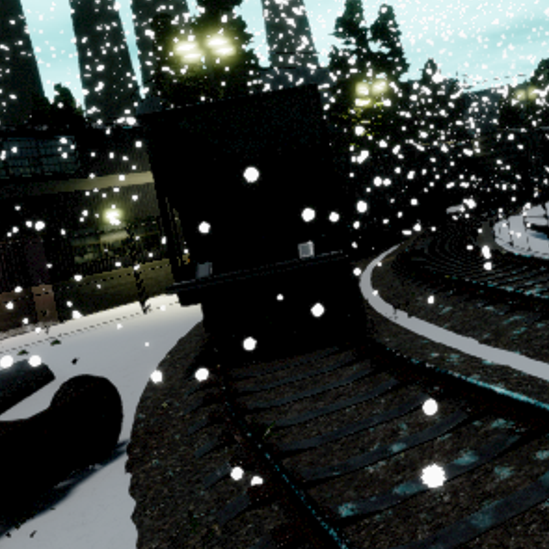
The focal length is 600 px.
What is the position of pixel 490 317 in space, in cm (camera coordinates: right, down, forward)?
(355, 69, 932)

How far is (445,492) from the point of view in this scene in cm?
444

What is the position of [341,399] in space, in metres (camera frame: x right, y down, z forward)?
(0.86, 1.43, 7.18)

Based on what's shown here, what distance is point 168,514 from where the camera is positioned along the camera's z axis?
5567mm

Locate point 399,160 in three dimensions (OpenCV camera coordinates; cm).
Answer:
(711, -642, 3216)

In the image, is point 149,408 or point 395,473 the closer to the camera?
point 395,473

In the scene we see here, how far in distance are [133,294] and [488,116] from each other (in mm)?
60350

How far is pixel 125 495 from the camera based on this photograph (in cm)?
637

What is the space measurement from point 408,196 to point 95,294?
1665 cm

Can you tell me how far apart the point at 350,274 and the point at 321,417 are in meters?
13.3

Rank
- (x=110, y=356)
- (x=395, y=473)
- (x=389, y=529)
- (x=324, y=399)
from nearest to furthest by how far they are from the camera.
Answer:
1. (x=389, y=529)
2. (x=395, y=473)
3. (x=324, y=399)
4. (x=110, y=356)

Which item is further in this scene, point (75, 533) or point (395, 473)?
point (75, 533)

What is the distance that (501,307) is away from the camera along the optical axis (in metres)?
9.45

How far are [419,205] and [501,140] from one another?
7.41 metres

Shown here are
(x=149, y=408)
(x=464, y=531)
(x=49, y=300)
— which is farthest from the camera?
(x=49, y=300)

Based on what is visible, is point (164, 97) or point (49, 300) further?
point (164, 97)

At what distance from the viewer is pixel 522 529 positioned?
3.73 meters

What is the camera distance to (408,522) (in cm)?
421

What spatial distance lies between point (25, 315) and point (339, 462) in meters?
23.7

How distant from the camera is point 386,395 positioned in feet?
22.6

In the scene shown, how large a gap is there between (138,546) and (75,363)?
10.2 meters

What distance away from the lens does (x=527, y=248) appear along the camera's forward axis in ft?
56.0

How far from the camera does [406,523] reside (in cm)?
419
